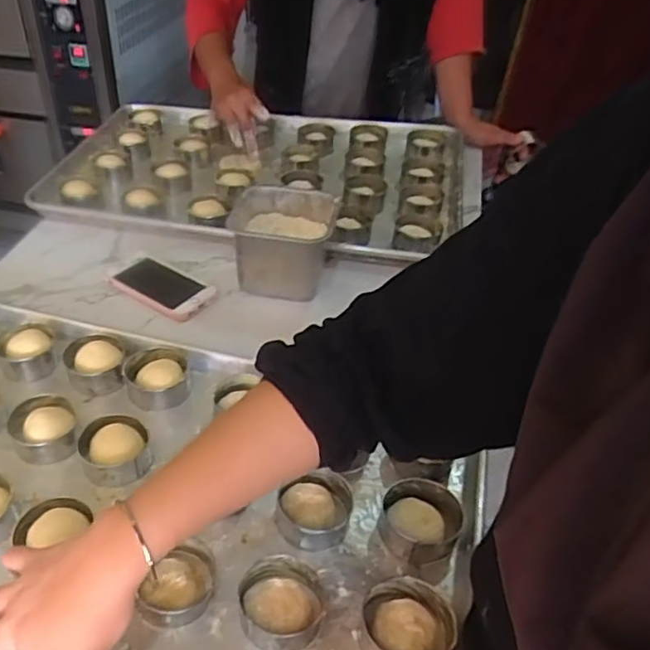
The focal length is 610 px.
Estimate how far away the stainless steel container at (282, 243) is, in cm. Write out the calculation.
Edge pixels: (282, 186), (282, 299)
Physical span across the line of sight ≈ 13.5 cm
Apparent span = 299 − 186 = 113 px
Distance from the camera = focal length × physical span ÷ apparent span = 610 × 13.5 ÷ 113 = 72.9 cm
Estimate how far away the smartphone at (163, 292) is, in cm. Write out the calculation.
Edge pixels: (120, 270), (203, 308)
Physical span across the line of sight ≈ 11.1 cm
Apparent span = √((203 − 120)² + (308 − 270)²) = 91 px
Distance from the camera = focal length × physical span ÷ apparent span = 610 × 11.1 ÷ 91 = 74.4 cm
